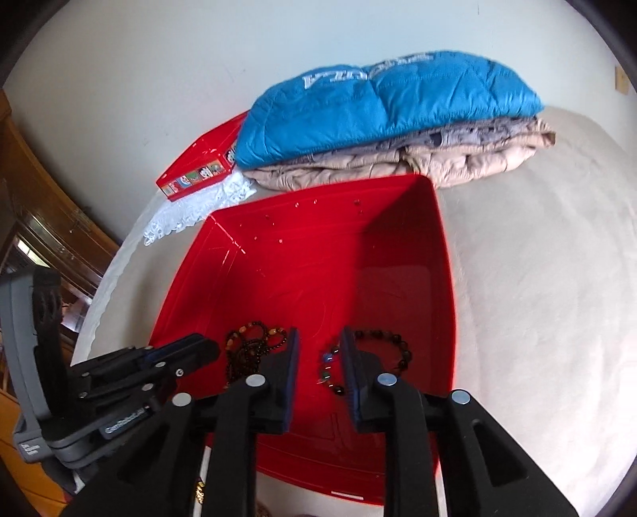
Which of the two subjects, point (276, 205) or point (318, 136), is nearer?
point (276, 205)

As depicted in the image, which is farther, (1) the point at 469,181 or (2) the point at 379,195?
(1) the point at 469,181

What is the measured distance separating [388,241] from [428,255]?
1.74 inches

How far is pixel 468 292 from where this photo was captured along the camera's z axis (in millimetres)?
176

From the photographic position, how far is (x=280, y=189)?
1.181ft

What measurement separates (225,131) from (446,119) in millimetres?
584

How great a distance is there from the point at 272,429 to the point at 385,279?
0.571 ft

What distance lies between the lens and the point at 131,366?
0.438 feet

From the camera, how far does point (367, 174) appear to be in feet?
0.93

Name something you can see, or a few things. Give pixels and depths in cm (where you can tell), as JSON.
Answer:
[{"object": "tray", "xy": [303, 271], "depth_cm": 25.7}, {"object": "bracelet", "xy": [393, 340]}, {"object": "necklace", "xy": [255, 342]}]

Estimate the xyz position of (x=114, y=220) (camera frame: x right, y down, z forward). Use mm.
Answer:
(-1208, -296, 1052)

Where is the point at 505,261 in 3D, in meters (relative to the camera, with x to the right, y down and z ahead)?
(0.170, -0.009, 0.174)

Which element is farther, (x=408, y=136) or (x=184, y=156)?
(x=184, y=156)

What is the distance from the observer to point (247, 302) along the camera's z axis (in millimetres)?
261

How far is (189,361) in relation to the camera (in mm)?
138

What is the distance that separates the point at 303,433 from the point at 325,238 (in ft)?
0.65

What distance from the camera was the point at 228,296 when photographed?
0.28 metres

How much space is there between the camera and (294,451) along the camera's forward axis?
0.509 ft
